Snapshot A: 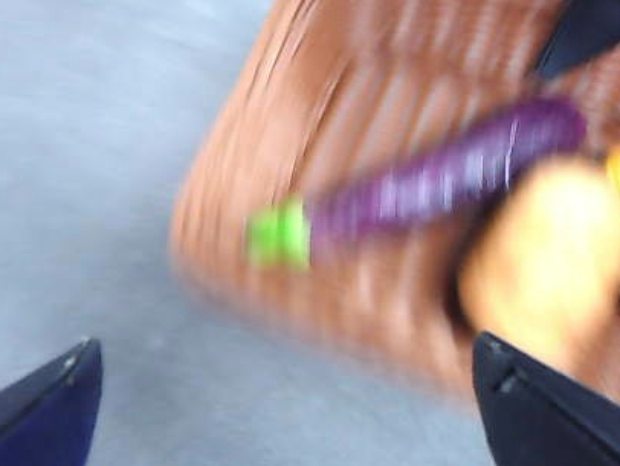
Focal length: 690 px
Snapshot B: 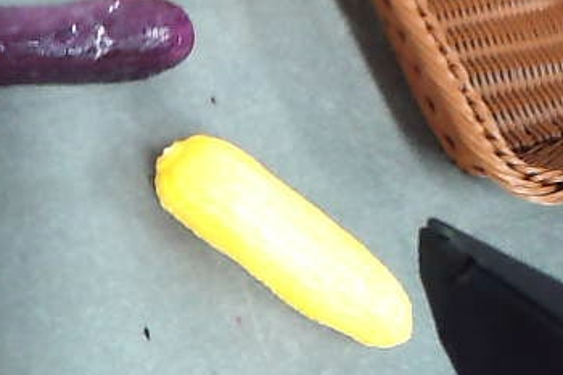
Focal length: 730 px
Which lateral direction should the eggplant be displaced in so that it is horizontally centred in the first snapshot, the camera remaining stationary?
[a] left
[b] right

[a]

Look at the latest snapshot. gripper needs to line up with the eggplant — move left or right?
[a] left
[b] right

[a]

